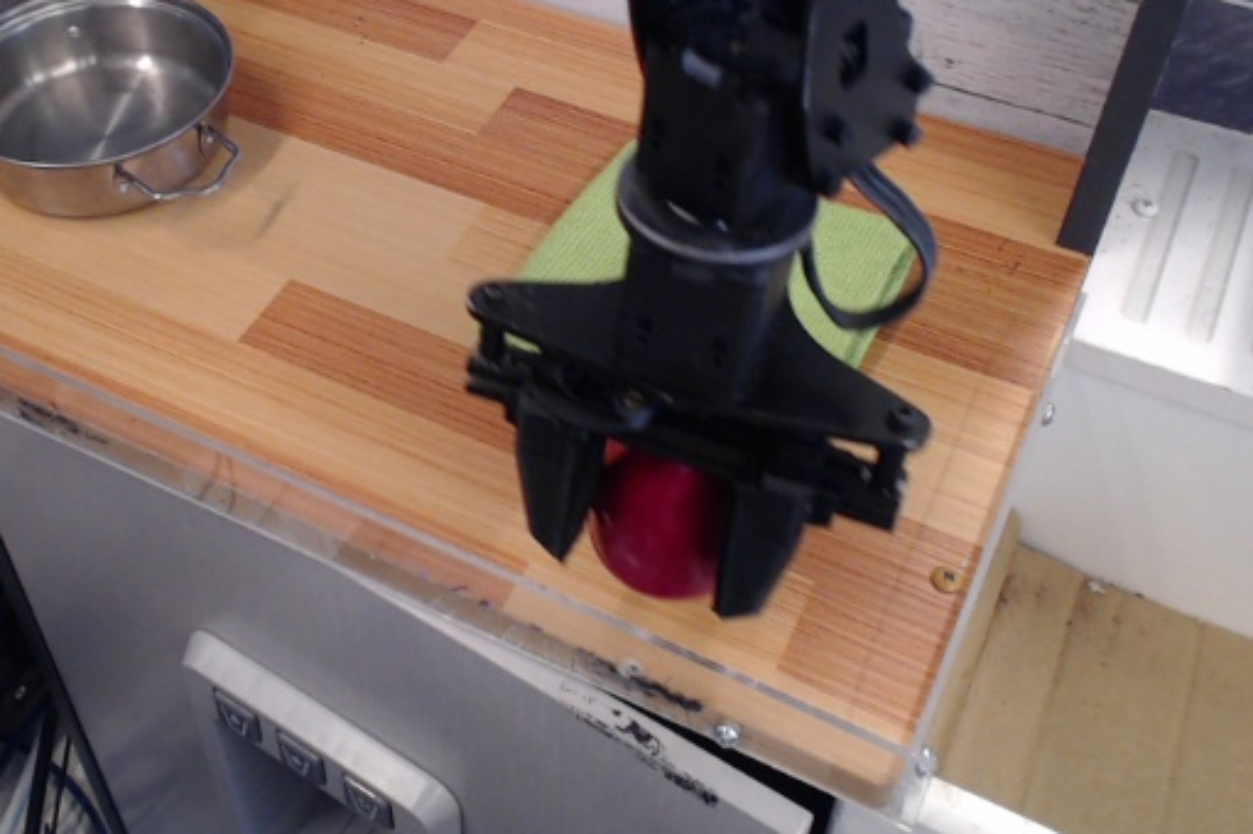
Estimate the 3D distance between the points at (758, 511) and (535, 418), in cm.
5.3
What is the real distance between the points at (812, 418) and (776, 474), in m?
0.016
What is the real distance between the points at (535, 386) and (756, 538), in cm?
5.9
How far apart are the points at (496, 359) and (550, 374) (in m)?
0.015
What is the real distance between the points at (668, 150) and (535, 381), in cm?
7.5
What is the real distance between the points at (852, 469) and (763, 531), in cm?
2.3
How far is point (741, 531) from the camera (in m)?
0.330
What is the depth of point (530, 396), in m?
0.336
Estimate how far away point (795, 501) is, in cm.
31.8
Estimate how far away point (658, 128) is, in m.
0.286
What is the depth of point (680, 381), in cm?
31.6
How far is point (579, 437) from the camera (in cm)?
33.8
